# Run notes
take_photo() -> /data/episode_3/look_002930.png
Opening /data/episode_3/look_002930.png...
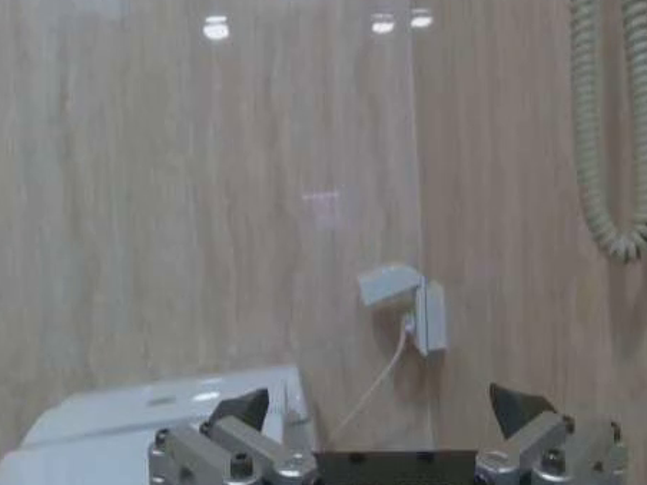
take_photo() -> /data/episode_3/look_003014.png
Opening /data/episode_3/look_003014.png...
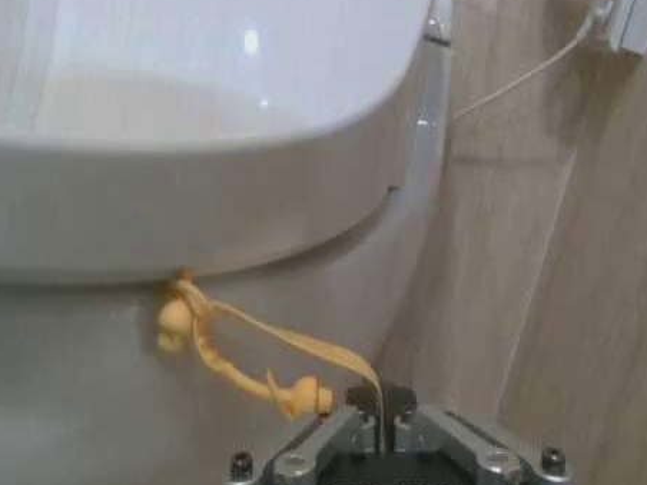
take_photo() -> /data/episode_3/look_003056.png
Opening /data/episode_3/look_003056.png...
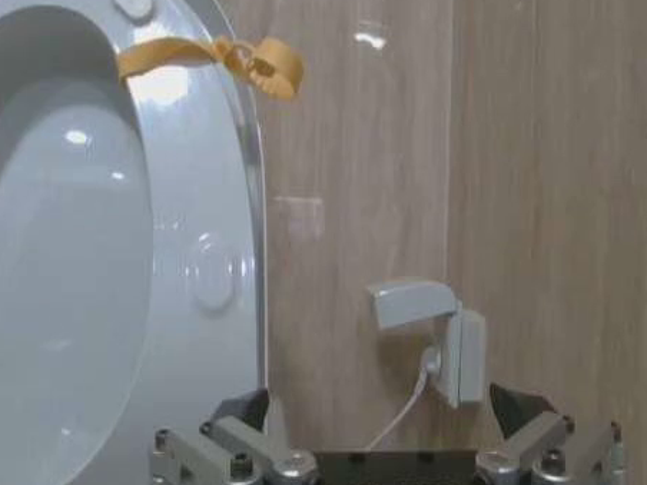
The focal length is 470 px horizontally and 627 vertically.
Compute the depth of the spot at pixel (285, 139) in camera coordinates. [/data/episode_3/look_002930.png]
roughly 93.7 cm

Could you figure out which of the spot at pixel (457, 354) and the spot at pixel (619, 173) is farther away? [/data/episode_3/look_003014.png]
the spot at pixel (457, 354)

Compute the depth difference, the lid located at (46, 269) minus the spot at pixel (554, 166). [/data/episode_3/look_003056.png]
roughly -7.7 cm

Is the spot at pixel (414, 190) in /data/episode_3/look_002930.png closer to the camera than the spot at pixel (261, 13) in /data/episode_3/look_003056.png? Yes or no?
no

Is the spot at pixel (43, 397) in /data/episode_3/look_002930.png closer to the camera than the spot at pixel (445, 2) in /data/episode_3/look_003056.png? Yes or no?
no

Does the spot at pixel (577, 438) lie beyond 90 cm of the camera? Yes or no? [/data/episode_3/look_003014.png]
no

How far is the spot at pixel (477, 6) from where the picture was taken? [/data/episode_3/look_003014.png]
roughly 72.7 cm

